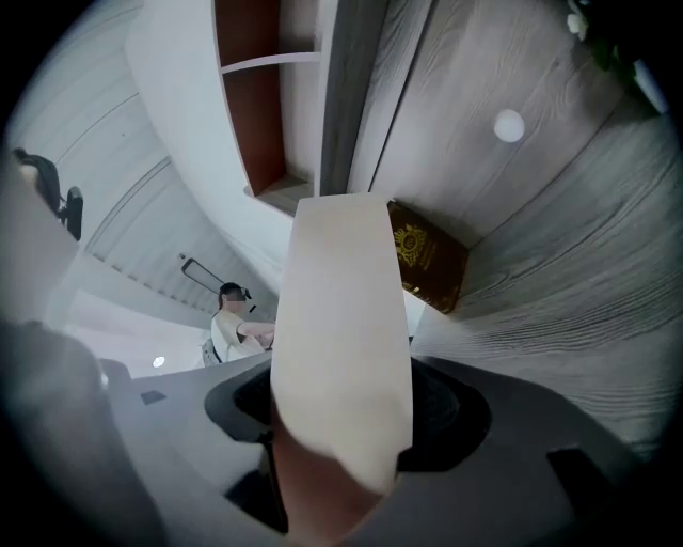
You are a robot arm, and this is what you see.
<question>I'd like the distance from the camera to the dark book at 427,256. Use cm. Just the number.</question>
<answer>30.0</answer>
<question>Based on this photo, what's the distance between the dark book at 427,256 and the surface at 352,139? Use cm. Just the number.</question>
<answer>26.4</answer>
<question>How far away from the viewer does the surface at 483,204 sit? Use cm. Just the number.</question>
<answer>23.1</answer>
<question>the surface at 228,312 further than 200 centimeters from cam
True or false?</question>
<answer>false</answer>
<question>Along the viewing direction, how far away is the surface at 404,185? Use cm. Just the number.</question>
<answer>29.7</answer>
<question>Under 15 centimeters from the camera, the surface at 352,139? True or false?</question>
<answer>false</answer>
